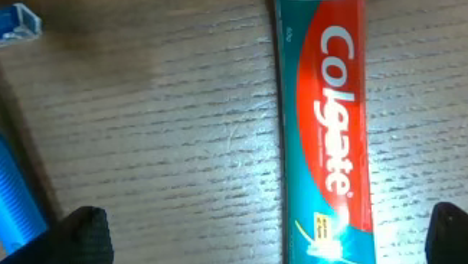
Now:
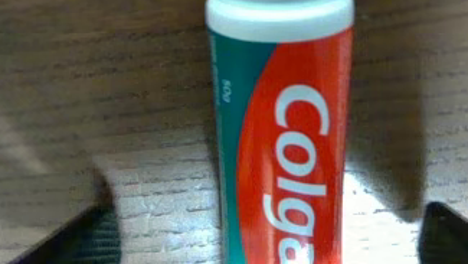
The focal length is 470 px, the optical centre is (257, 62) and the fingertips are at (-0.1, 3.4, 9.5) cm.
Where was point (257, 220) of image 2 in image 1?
[310, 119]
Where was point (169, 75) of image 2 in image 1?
[244, 35]
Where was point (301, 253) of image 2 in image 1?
[340, 143]
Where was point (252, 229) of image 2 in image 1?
[307, 127]
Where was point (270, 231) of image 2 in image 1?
[319, 127]
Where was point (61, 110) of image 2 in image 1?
[171, 63]
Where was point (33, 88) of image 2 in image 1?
[153, 49]
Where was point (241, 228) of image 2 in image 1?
[299, 127]
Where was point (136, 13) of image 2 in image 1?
out of view
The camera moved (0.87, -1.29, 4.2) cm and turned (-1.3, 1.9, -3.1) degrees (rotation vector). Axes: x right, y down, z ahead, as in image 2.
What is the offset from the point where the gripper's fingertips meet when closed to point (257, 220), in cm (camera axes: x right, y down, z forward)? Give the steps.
Match in image 1: (310, 119)
Lens distortion: small
Corrected for the turn = (310, 119) rotated by (1.3, -1.9, 3.1) degrees = (291, 110)
Parallax in y = 110 - 220 = -110 px
Pixels from centre = 110 - 62 = 48 px
Depth = (focal length * move down - pixels from centre * move ahead) / parallax = (470 * (-1.29) - 48 * 4.2) / (-110) = (-606.3 - 201.6) / (-110) = -807.9 / (-110) = 7.3 cm
Right of the camera = (x - centre x) * depth / focal length = (257 - 257) * 7.3 / 470 = 0.0 cm
Down from the camera = (y - centre y) * depth / focal length = (220 - 62) * 7.3 / 470 = 2.5 cm
From the fingertips = (right, down, depth) - fingertips = (0.0, 2.5, 7.3) - (-0.1, 3.4, 9.5) = (0.1, -0.9, -2.2) cm
If I closed now, would that point be between the fingertips? maybe
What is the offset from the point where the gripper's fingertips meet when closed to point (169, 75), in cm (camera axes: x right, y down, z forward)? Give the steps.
Match in image 1: (244, 35)
Lens distortion: small
Corrected for the turn = (244, 35) rotated by (1.3, -1.9, 3.1) degrees = (230, 23)
Parallax in x = 230 - 169 = 61 px
Pixels from centre = 230 - 257 = -27 px
Depth = (focal length * move right - pixels from centre * move ahead) / parallax = (470 * 0.87 - (-27) * 4.2) / 61 = (408.9 - (-113.4)) / 61 = 522.3 / 61 = 8.6 cm
Right of the camera = (x - centre x) * depth / focal length = (169 - 257) * 8.6 / 470 = -1.6 cm
Down from the camera = (y - centre y) * depth / focal length = (75 - 62) * 8.6 / 470 = 0.2 cm
From the fingertips = (right, down, depth) - fingertips = (-1.6, 0.2, 8.6) - (-0.1, 3.4, 9.5) = (-1.5, -3.2, -0.9) cm
If I closed now, would that point be between the fingertips? no
